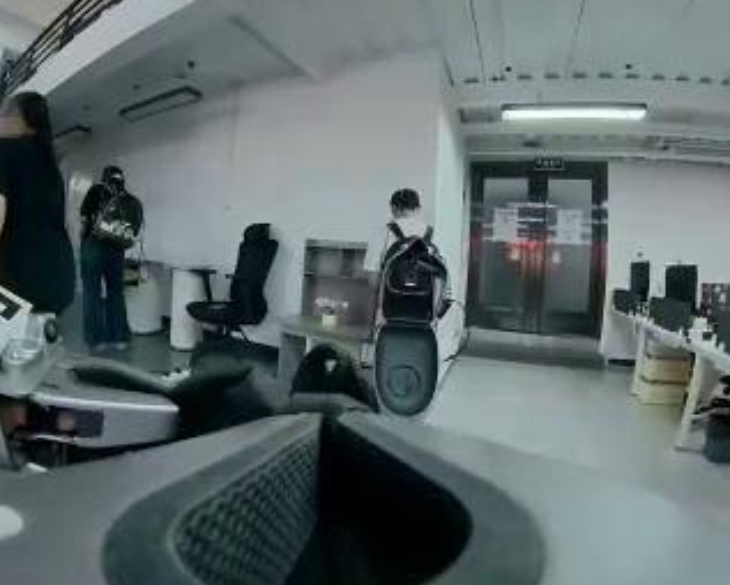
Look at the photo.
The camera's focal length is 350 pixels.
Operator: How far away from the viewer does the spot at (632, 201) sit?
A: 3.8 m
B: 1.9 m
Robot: A: 3.8 m
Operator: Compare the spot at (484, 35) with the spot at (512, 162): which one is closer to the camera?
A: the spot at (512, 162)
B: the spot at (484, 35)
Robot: B: the spot at (484, 35)
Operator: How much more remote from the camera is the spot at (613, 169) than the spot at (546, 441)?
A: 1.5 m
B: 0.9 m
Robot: A: 1.5 m
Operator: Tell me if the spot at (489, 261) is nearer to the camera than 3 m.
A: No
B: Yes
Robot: A: No
